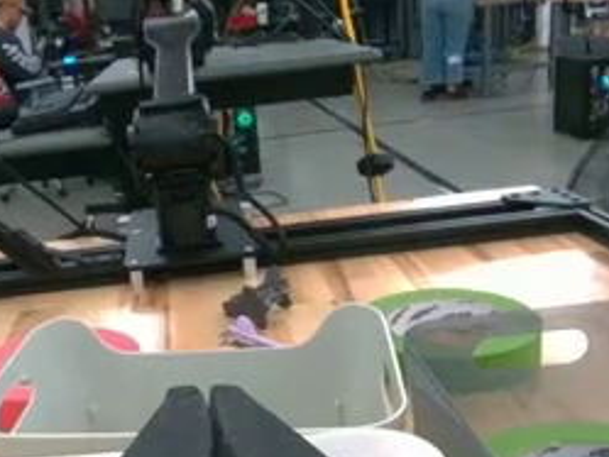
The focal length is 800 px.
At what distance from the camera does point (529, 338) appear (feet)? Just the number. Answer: 1.4
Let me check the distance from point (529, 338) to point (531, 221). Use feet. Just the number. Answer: 1.3
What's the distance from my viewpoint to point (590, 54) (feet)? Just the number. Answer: 15.8
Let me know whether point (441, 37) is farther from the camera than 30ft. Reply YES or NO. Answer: NO
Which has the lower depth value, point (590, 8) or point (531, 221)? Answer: point (531, 221)
